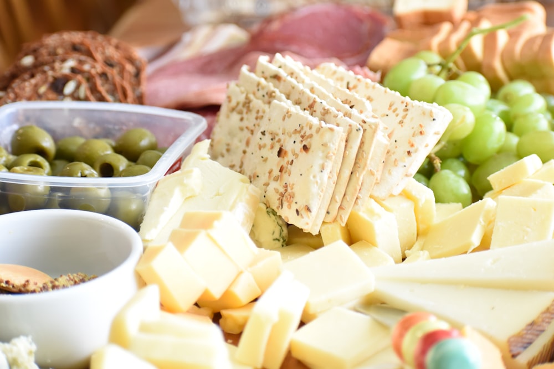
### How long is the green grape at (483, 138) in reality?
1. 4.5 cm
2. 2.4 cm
2

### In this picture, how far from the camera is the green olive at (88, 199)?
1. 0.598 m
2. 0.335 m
2

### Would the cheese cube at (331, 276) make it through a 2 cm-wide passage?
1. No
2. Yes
1

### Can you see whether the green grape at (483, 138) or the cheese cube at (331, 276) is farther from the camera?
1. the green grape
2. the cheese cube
1

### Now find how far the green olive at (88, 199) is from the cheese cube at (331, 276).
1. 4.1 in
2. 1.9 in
1

